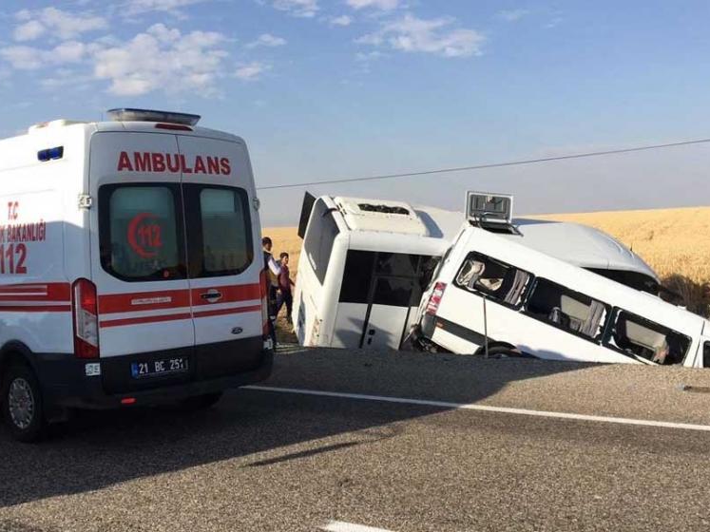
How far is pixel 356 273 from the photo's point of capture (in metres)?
12.3

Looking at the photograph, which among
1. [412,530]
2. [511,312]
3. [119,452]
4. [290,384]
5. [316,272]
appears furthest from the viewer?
[316,272]

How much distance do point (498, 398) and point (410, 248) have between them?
484 cm

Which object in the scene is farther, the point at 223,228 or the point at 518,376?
the point at 518,376

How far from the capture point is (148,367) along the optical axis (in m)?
6.31

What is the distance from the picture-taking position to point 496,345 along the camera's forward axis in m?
11.0

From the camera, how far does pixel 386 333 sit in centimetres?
1285

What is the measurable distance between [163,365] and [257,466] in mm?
1238

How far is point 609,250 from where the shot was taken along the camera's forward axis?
40.2 ft

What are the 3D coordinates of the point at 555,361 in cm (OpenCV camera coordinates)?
(250, 119, 1007)

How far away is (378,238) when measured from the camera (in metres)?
12.3

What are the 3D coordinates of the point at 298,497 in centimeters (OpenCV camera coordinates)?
(-35, 144, 501)

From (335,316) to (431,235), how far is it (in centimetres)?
207

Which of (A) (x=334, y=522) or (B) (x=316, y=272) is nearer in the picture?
(A) (x=334, y=522)

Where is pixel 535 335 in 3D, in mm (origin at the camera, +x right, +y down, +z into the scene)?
(2396, 927, 10700)

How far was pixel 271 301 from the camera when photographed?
626 inches

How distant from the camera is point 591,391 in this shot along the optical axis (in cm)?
825

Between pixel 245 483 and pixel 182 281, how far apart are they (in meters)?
1.88

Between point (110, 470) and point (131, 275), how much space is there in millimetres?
1479

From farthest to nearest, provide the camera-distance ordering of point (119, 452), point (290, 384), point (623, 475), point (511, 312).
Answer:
point (511, 312) → point (290, 384) → point (119, 452) → point (623, 475)

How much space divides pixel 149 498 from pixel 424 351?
265 inches

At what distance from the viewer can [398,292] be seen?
1267 centimetres

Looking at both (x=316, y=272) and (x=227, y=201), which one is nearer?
(x=227, y=201)
